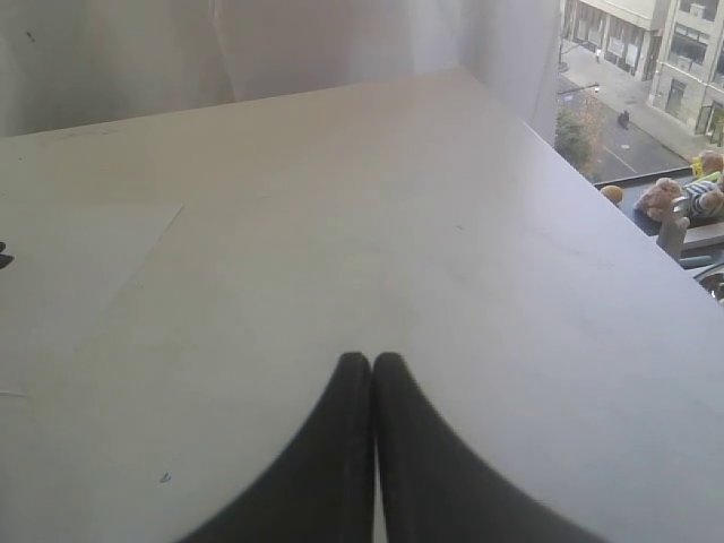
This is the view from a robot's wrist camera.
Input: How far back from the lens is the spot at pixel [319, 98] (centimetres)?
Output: ~68.1 cm
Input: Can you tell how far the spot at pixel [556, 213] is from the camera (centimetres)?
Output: ~43.8 cm
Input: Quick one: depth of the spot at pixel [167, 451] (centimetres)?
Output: ~29.3 cm
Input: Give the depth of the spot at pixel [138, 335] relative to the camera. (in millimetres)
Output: ~367 mm
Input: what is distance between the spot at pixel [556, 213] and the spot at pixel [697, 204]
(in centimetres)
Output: ~112.8 cm
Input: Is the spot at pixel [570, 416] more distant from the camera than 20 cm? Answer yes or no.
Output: Yes
